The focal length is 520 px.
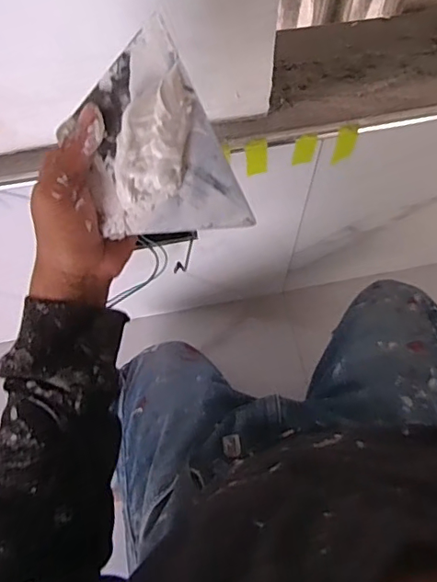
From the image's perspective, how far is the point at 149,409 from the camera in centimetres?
76.1

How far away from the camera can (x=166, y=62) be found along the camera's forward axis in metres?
0.31

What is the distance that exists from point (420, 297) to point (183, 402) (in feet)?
1.25

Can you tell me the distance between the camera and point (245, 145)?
573 millimetres

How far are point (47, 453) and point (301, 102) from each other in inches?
17.55

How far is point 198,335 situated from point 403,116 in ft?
1.85

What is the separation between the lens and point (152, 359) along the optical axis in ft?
2.87

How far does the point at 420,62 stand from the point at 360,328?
1.238 feet

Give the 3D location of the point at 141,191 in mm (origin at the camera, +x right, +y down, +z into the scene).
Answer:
(-49, -64, 327)

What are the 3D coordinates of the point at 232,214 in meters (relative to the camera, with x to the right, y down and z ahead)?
(0.009, -0.050, 0.332)

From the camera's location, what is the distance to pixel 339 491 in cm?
29.7

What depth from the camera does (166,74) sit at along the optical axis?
0.31 m

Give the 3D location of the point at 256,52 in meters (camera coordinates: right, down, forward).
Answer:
(0.037, -0.233, 0.480)

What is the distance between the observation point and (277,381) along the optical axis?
1.00 metres

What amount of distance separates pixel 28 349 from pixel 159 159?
15.6cm

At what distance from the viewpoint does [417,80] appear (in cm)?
59.2

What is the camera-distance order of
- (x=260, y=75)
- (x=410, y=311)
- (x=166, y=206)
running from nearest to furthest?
1. (x=166, y=206)
2. (x=260, y=75)
3. (x=410, y=311)

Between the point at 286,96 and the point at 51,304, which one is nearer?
the point at 51,304

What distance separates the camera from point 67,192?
323 millimetres

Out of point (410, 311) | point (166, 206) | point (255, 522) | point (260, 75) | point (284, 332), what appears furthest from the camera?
point (284, 332)

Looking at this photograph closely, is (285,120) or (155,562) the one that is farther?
(285,120)

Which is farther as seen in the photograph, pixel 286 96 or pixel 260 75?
pixel 286 96

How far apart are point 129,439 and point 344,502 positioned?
52.1 cm
